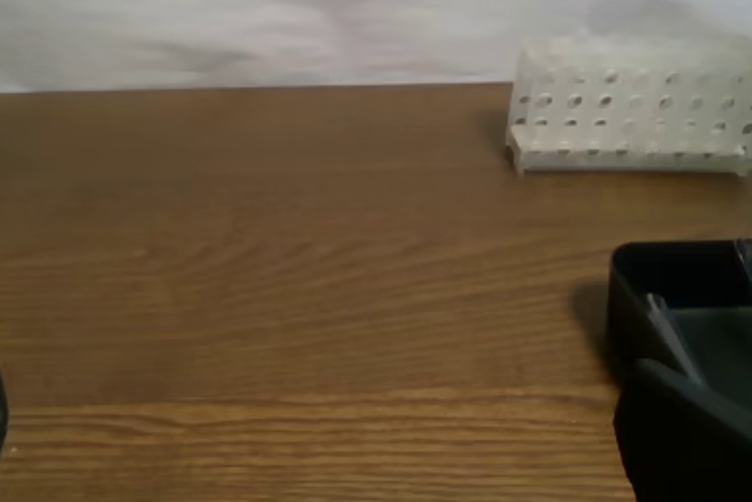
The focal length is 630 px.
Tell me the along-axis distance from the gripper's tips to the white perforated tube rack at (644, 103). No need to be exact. 37 centimeters
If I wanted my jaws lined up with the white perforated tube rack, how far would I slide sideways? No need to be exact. right: 24 centimeters
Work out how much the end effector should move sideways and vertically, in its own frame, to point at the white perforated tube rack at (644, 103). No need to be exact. right: 24 centimeters; down: 9 centimeters
